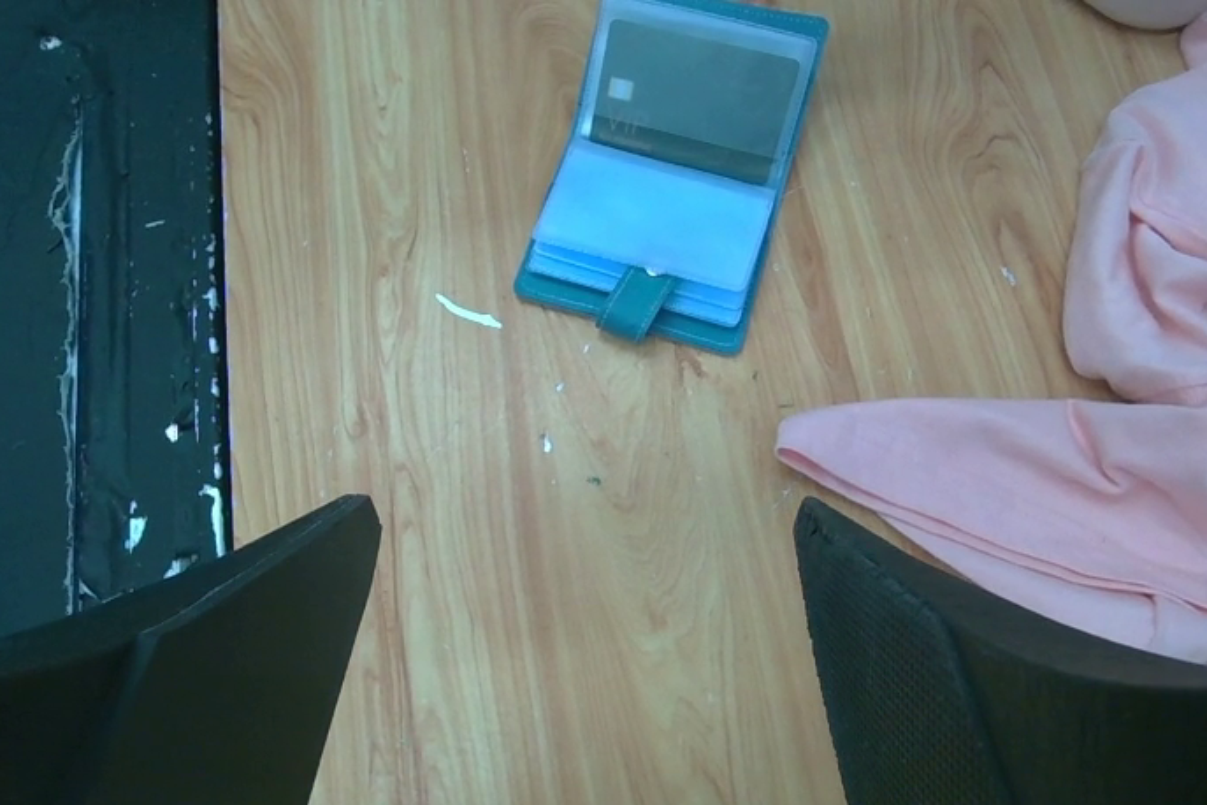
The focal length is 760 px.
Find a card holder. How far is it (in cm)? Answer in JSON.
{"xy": [647, 250], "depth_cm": 32.4}
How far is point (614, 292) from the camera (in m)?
0.320
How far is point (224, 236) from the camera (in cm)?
35.4
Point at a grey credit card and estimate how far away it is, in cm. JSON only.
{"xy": [693, 101], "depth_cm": 33.5}
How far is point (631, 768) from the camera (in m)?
0.290
